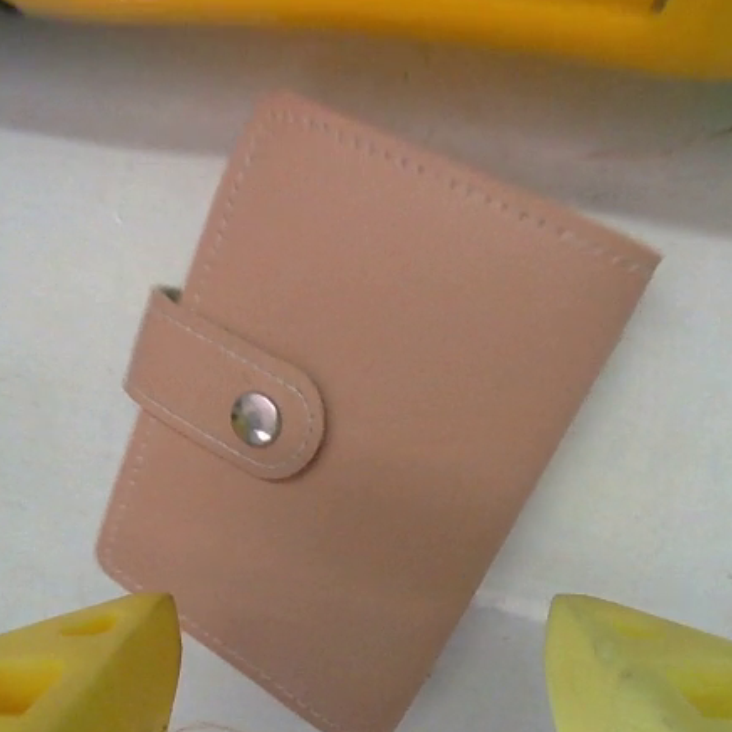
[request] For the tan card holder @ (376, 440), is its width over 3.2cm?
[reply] Yes.
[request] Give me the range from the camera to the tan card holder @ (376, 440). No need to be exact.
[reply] 11cm.
